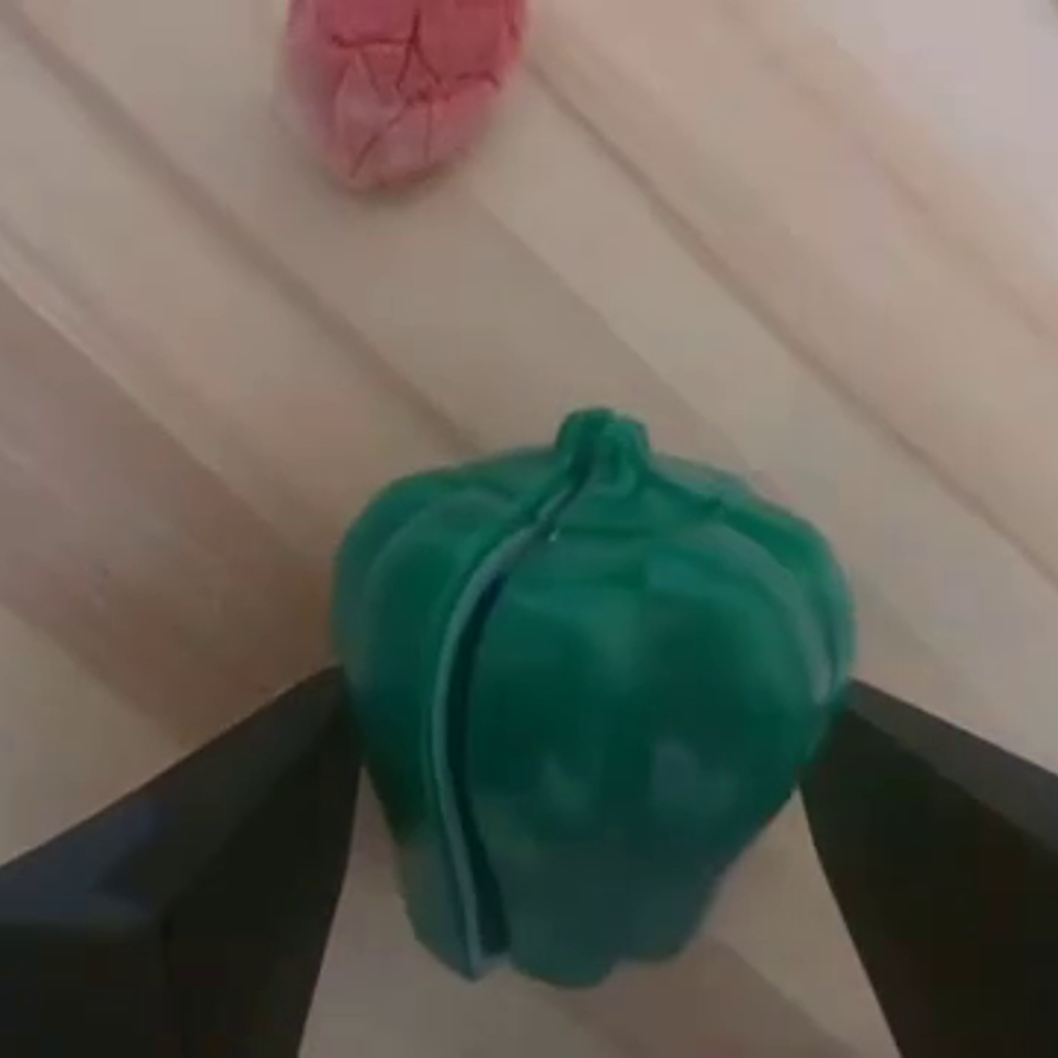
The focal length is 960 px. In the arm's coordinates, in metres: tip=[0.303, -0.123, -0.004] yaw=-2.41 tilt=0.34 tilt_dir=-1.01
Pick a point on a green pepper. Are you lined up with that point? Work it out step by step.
Green pepper: pixel (586, 733)
Where the gripper would land: (593, 695)
Error right in the picture ≈ -0.005 m
Error up in the picture ≈ 0.002 m
Picture right, in the arm's axes = (cos(yaw), sin(yaw)) = (cos(-2.41), sin(-2.41)) = (-0.744, -0.668)
Picture up, in the arm's axes = (-sin(yaw), cos(yaw)) = (0.668, -0.744)
Move = error right · picture right + error up · picture up = -0.005 · (-0.744, -0.668) + 0.002 · (0.668, -0.744) = (0.005, 0.002) m
Target = tip + move = (0.303, -0.123) + (0.005, 0.002) = (0.308, -0.121) m
Distance to move = √(0.005² + 0.002²) = 0.005 m
Lined up (within 0.02 m)? 0.005 < 0.02, so yes
